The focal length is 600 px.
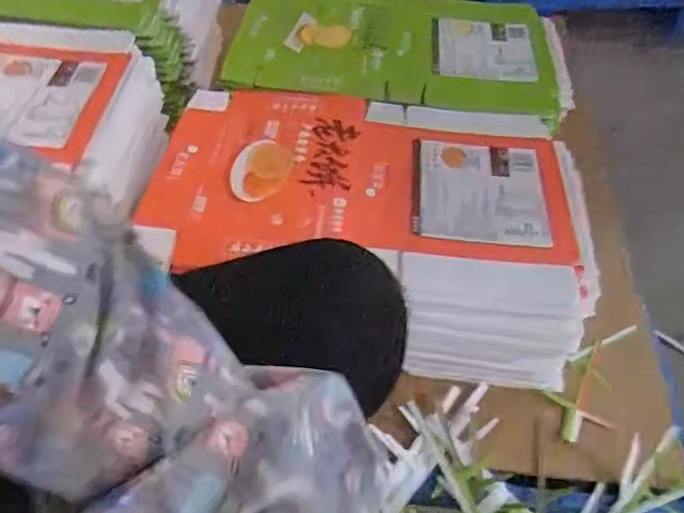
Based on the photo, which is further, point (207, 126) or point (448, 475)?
point (207, 126)

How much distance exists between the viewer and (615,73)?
1.192 meters

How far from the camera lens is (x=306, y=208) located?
63.2 cm

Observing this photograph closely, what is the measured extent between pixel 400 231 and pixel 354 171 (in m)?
0.097

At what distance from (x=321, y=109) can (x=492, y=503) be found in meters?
0.480

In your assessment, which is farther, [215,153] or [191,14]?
[191,14]

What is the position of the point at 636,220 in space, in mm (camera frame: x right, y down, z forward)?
(535, -65, 1071)

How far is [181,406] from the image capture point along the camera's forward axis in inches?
11.41

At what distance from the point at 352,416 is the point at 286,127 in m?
0.456

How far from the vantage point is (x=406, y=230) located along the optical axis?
61.5 cm

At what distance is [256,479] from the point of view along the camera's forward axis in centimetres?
29.2

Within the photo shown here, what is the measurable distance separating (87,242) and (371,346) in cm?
26.8

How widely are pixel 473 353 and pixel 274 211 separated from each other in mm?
253

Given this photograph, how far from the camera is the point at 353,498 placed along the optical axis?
1.030 feet

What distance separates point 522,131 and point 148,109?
1.605 ft

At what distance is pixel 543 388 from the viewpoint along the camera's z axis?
24.85 inches

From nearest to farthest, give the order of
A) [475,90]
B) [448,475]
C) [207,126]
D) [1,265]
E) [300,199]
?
[1,265] → [448,475] → [300,199] → [207,126] → [475,90]

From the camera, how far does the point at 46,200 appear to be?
0.243 meters

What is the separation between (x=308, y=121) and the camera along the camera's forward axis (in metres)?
0.722

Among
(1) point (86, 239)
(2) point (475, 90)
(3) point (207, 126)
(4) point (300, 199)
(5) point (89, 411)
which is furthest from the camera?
(2) point (475, 90)

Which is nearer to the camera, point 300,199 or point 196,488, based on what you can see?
point 196,488

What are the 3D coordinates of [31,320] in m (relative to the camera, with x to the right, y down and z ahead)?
(-0.118, 0.024, 0.230)

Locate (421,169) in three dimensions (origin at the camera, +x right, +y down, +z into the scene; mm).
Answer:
(90, -98, 669)
